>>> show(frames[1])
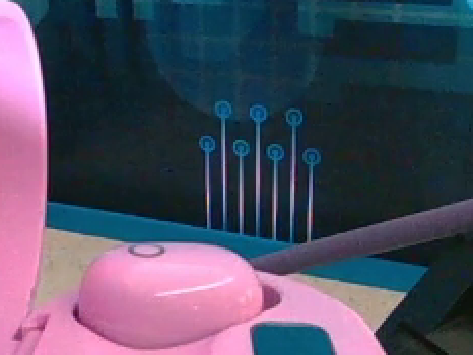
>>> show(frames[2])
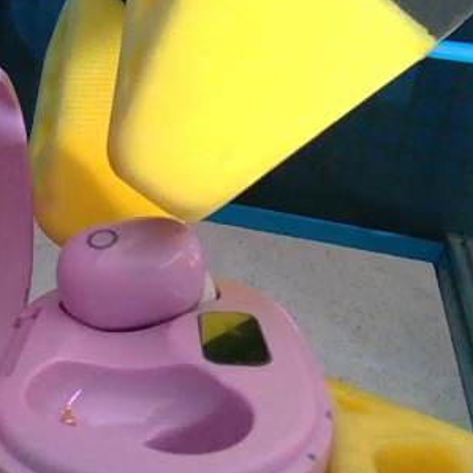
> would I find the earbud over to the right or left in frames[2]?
left
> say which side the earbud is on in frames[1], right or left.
left
